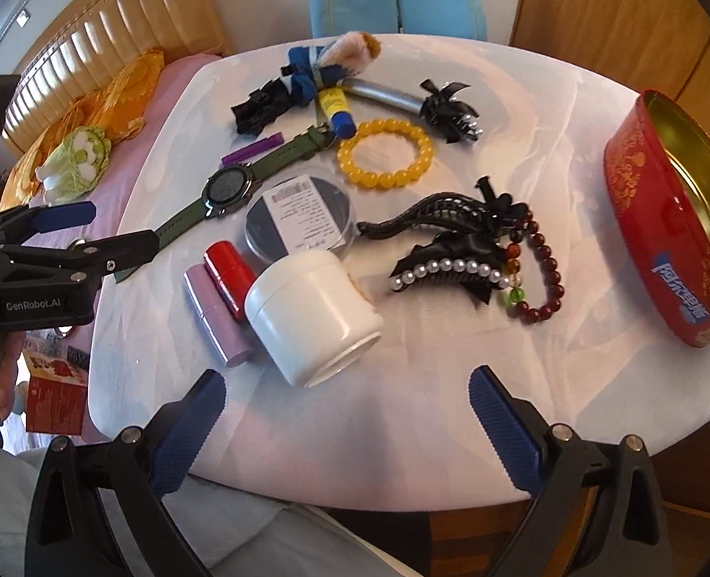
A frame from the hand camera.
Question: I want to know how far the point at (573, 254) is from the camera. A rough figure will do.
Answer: ~184 mm

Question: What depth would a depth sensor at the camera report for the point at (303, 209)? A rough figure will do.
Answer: ~189 mm

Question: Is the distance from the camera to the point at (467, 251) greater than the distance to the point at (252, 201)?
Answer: No

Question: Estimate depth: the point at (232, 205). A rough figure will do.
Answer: ~213 mm

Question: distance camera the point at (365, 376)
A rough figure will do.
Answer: ~176 mm

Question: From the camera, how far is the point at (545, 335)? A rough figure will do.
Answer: ~170 mm

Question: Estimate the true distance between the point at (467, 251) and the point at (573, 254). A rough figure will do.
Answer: ~101 mm

